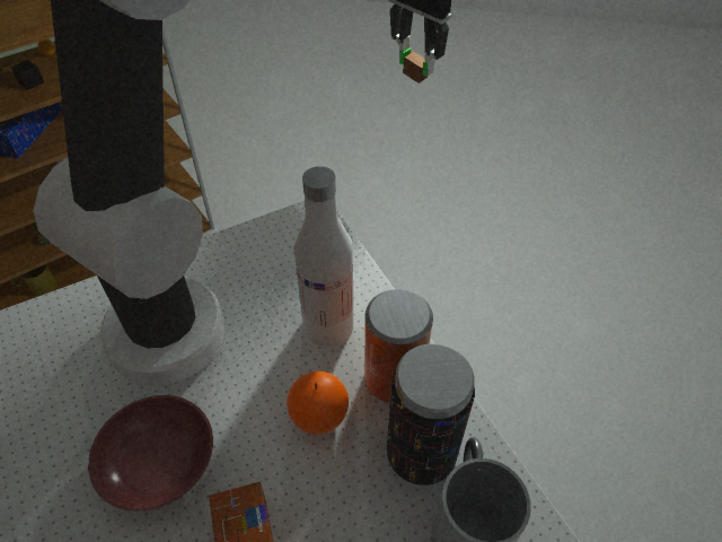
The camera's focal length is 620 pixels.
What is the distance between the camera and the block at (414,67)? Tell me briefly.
92.3 cm or so.
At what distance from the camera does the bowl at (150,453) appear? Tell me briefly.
63.4 cm or so.
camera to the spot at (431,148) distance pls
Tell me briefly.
Its depth is about 226.5 cm.
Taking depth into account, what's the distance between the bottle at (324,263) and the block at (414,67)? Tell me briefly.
About 44.2 cm.
